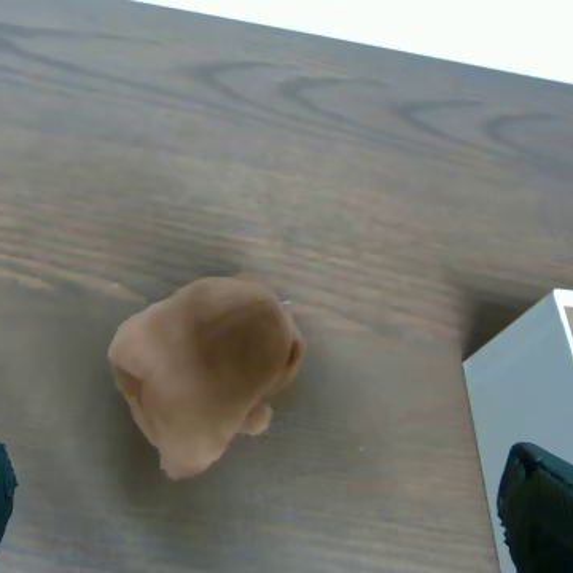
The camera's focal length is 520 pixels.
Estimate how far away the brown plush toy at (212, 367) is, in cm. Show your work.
Physical size ~ 9.9 cm
Edge pixels: (132, 413), (294, 321)
Size in the image = sqrt((294 - 132)**2 + (413 - 321)**2) = 186 px
Depth = focal length * physical size / size in the image = 520 * 9.9 / 186 = 27.7 cm
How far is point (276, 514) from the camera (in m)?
0.29
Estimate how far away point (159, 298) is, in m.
0.35
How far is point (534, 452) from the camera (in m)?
0.08
